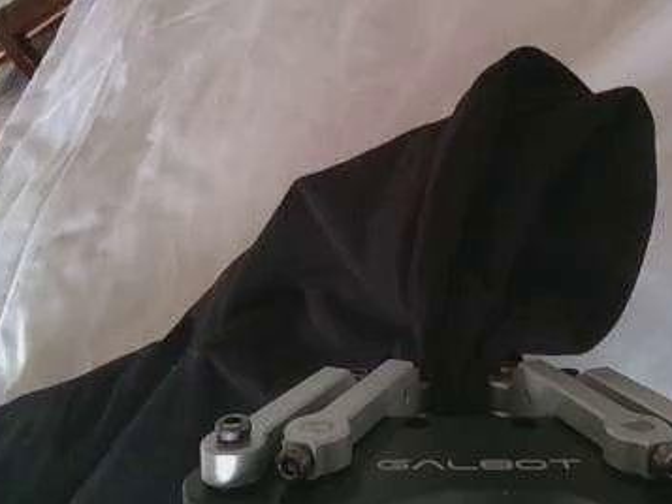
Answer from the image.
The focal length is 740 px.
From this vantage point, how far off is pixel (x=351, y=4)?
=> 0.573 m
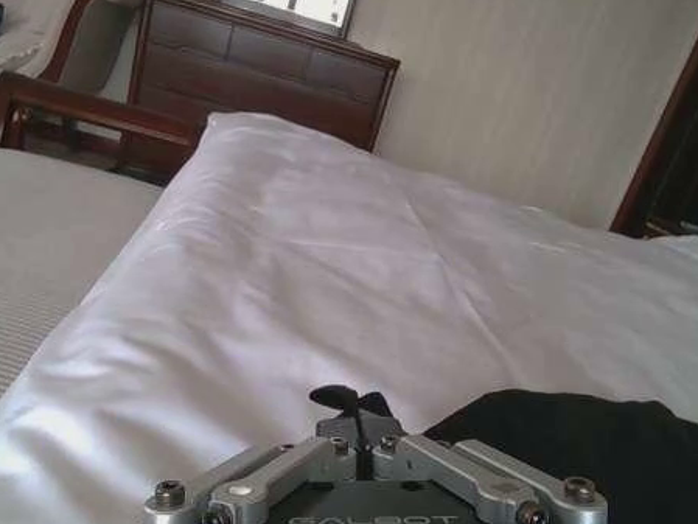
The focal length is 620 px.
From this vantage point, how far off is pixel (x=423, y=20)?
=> 3.239 m
